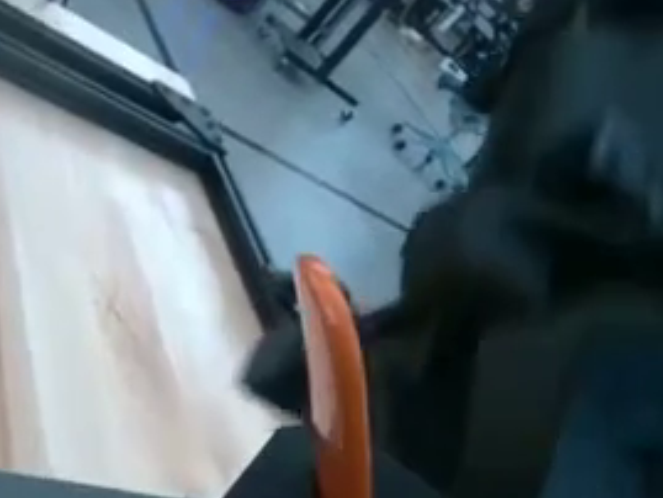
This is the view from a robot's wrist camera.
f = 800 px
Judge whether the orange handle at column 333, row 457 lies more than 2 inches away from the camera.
Yes
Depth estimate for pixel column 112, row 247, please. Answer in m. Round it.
0.47
